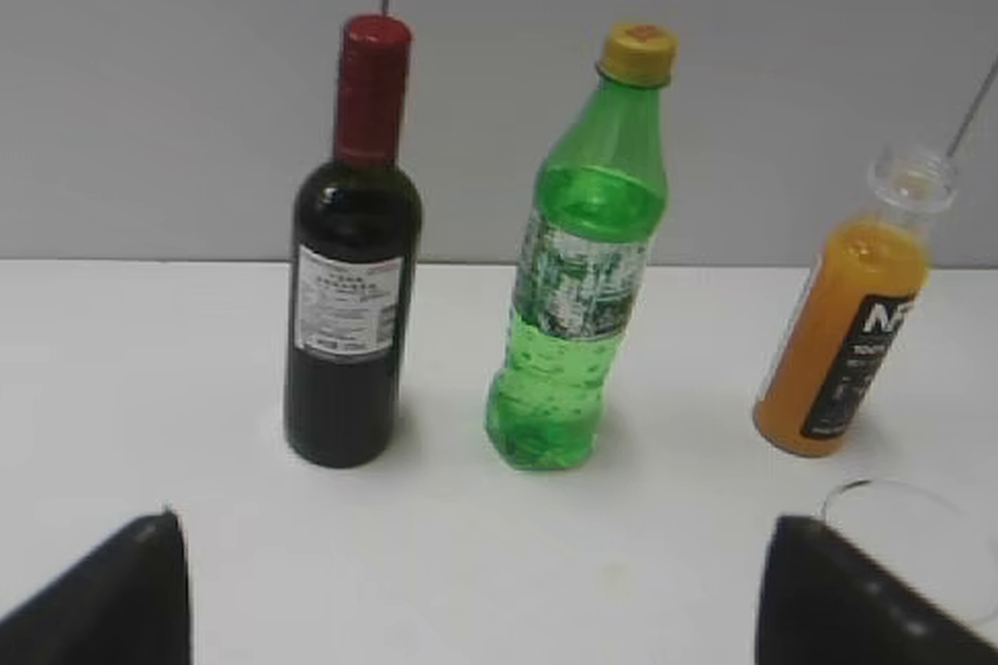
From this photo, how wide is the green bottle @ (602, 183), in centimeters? 5.5 cm
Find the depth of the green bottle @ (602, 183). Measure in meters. 0.440 m
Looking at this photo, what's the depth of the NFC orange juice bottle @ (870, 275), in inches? 19.5 in
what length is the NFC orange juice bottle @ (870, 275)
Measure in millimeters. 178 mm
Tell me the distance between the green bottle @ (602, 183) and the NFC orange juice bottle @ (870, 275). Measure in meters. 0.155 m
